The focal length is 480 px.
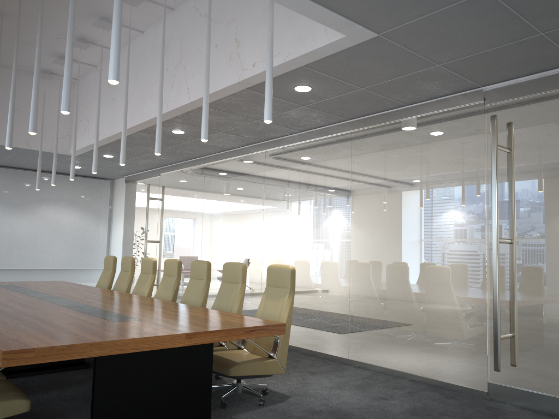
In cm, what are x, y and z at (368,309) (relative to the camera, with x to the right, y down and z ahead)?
(122, 137, 661)

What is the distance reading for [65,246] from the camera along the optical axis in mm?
12790

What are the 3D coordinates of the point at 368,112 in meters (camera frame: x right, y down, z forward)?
(1.23, -1.34, 6.69)

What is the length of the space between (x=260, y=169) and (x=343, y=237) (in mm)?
2334

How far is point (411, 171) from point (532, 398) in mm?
2892

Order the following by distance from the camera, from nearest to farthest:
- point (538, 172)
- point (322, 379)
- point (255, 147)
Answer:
point (538, 172) < point (322, 379) < point (255, 147)

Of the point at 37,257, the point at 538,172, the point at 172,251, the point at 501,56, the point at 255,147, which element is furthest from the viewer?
the point at 37,257

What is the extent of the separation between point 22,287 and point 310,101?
5319 millimetres

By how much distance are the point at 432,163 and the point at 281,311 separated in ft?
8.64

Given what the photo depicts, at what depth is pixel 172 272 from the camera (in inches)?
283

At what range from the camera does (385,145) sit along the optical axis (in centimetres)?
661

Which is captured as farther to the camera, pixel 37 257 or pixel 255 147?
pixel 37 257

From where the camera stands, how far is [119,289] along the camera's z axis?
8347mm

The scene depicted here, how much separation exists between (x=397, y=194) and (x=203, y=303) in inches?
115

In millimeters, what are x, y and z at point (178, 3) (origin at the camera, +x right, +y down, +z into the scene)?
(-1415, -2896, 6802)

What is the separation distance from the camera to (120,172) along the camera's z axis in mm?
12428

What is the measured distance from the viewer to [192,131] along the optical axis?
8029 millimetres

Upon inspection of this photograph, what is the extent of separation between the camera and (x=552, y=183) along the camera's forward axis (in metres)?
5.00

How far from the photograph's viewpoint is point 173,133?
8.22m

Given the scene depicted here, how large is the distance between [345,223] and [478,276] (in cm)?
210

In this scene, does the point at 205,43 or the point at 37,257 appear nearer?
the point at 205,43

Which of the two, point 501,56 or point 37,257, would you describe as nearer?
point 501,56

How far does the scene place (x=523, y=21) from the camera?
4022mm
